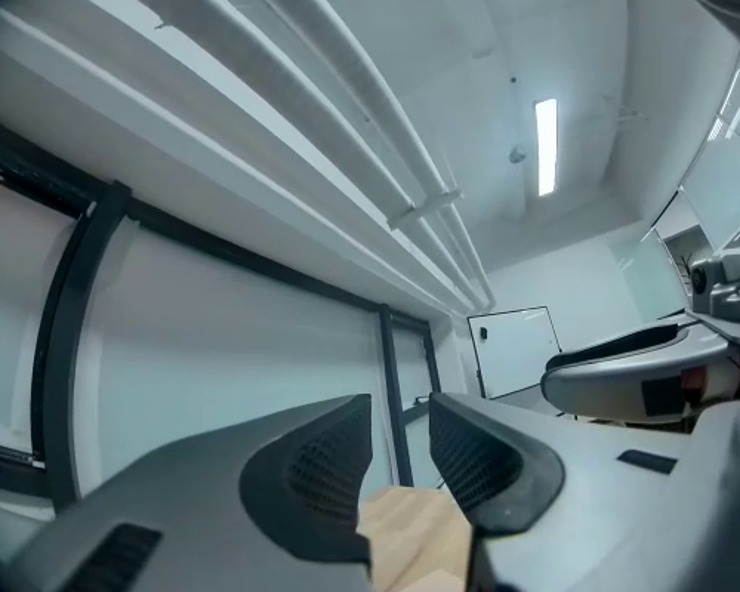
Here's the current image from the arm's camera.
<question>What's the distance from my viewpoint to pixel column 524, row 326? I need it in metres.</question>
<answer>roughly 2.21 meters</answer>
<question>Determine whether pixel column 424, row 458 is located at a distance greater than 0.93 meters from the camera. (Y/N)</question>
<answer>Y</answer>
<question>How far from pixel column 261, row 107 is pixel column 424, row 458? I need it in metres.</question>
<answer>roughly 2.48 meters</answer>
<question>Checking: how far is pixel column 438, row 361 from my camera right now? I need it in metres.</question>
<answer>roughly 2.31 meters</answer>
